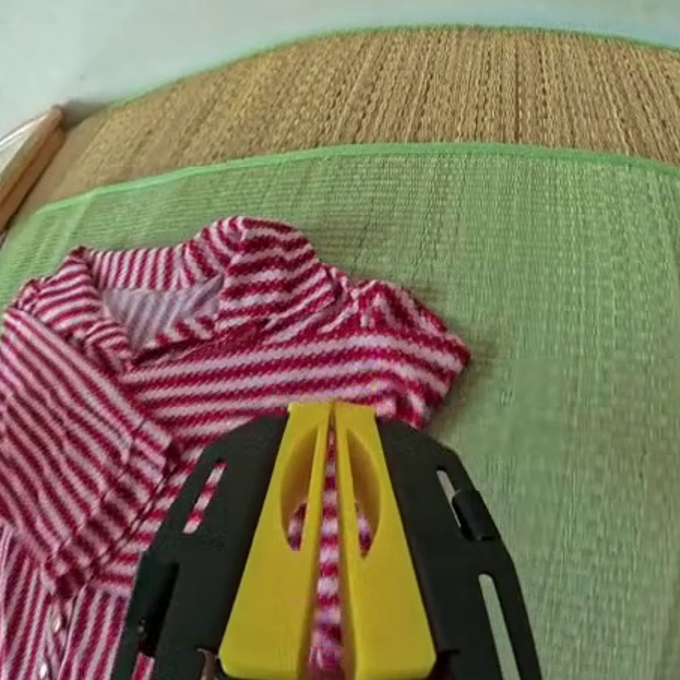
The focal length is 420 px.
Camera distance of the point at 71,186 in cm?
58.5 centimetres
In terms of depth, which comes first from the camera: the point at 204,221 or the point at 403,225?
The point at 403,225
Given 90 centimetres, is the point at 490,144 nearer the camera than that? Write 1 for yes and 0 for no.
1
